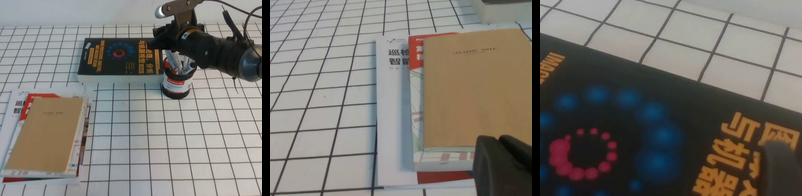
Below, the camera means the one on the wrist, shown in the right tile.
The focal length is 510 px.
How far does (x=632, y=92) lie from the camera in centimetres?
32.0

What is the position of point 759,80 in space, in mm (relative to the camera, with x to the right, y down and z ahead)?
(65, -13, 377)

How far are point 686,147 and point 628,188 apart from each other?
1.66 inches

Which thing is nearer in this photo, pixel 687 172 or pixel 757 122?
pixel 687 172

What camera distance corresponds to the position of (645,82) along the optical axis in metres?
0.327

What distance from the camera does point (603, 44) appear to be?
401 millimetres

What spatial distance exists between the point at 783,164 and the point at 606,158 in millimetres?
196

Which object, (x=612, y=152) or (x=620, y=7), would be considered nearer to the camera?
(x=612, y=152)

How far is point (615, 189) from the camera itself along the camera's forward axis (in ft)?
0.888

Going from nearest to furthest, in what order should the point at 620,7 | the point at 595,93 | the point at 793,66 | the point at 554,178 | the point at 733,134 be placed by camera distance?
1. the point at 554,178
2. the point at 733,134
3. the point at 595,93
4. the point at 793,66
5. the point at 620,7

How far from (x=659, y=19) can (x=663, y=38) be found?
25 millimetres

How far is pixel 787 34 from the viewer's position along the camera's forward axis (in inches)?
16.31

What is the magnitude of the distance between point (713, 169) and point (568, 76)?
11.5cm

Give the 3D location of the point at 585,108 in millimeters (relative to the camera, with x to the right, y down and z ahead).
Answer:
(-52, 6, 310)

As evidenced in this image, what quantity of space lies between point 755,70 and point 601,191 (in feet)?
0.550

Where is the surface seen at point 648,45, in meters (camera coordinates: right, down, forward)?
(-0.018, -0.042, 0.403)

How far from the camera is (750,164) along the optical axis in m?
0.284

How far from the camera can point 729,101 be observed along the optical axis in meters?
0.317

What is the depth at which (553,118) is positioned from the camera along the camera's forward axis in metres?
0.303

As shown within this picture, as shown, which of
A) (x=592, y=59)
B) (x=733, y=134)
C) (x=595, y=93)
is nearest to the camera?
(x=733, y=134)

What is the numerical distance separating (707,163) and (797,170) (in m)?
0.189

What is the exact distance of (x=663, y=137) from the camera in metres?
0.296

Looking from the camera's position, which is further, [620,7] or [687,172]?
[620,7]
